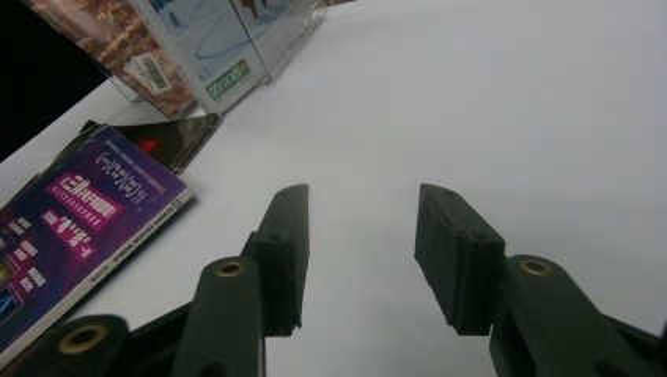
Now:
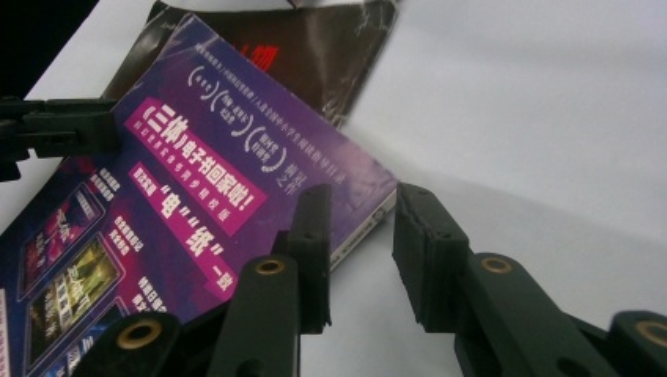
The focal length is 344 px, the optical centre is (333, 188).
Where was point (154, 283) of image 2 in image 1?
[40, 268]
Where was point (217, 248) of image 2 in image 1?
[87, 239]
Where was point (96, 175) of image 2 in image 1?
[14, 222]
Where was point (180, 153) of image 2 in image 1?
[79, 198]
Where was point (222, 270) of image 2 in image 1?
[86, 248]
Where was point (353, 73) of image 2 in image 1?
[190, 148]
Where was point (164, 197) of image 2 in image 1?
[61, 223]
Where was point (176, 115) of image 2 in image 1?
[83, 179]
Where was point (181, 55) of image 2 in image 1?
[95, 147]
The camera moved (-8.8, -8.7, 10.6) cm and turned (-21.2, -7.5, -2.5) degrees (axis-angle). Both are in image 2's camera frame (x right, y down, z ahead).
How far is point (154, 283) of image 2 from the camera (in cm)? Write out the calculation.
In image 1: (40, 268)
Lens distortion: small
Corrected for the turn = (40, 268) rotated by (21.2, 7.5, 2.5) degrees = (112, 127)
Parallax in y = 127 - 283 = -156 px
Pixels from centre = 127 - 188 = -61 px
Depth = (focal length * move down - pixels from centre * move ahead) / parallax = (344 * (-8.7) - (-61) * 10.6) / (-156) = (-2992.8 - (-646.6)) / (-156) = -2346.2 / (-156) = 15.0 cm
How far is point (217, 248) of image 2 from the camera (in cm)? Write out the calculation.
In image 1: (87, 239)
Lens distortion: small
Corrected for the turn = (87, 239) rotated by (21.2, 7.5, 2.5) degrees = (147, 102)
Parallax in y = 102 - 248 = -146 px
Pixels from centre = 102 - 188 = -86 px
Depth = (focal length * move down - pixels from centre * move ahead) / parallax = (344 * (-8.7) - (-86) * 10.6) / (-146) = (-2992.8 - (-911.6)) / (-146) = -2081.2 / (-146) = 14.3 cm
